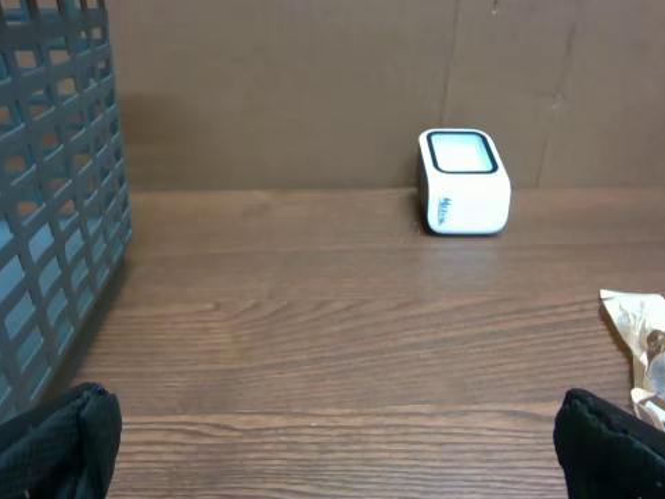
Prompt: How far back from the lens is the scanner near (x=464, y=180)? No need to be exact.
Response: roughly 0.48 meters

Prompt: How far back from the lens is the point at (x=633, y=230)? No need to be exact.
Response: roughly 0.52 meters

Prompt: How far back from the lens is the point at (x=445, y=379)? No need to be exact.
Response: roughly 0.32 meters

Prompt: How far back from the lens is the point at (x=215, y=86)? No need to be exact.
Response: roughly 0.57 meters

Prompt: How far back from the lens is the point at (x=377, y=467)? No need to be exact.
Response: roughly 0.26 meters

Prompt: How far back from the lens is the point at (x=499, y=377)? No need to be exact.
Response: roughly 0.32 meters

